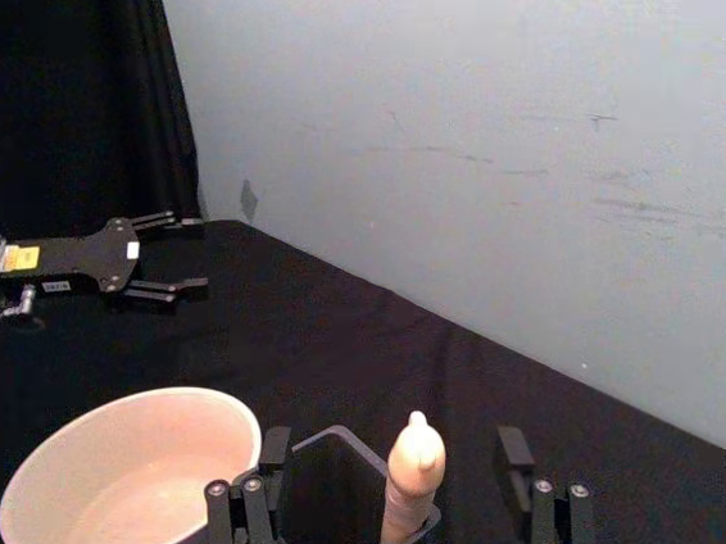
### Does pixel (444, 40) sit beyond the 10 inches mark from the camera? Answer yes or no.
Yes

### Need to know how much deeper pixel (307, 216) is than pixel (112, 257). Give it in inches.
13.4

### What's the camera depth reading for pixel (534, 450)? Give it in inches.
14.3

### So is pixel (566, 376) further from the camera than 33 inches, would you say? Answer yes or no.
No

### How far is pixel (534, 450) to pixel (721, 205)? Give it in inches.
8.2

### Looking at this photo, what's the depth of pixel (721, 205)? Give it in inches.
12.5

